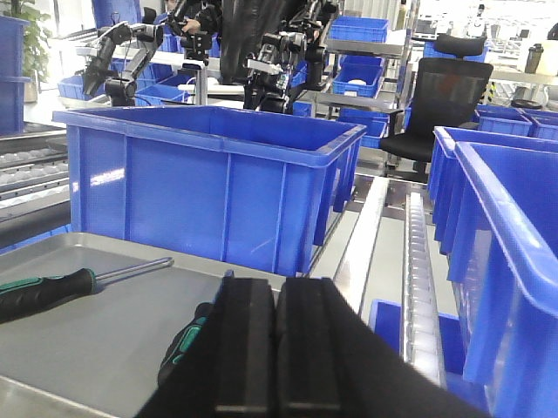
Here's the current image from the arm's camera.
What's the z-distance of pixel x=11, y=194 from the camera?
84.1 cm
10 cm — is pixel x=496, y=345 closer than that to the camera? (Y/N)
N
depth from camera for pixel x=398, y=141
278.7 cm
Quick sanity check: pixel x=18, y=212 more than 140 cm out from the camera? (Y/N)
N
Which is closer to the camera if you compare pixel x=466, y=79 and pixel x=129, y=128?
pixel x=129, y=128
Estimate depth: pixel x=440, y=107.
281.4 cm
how far between pixel x=129, y=128 and pixel x=496, y=345
41.9 cm
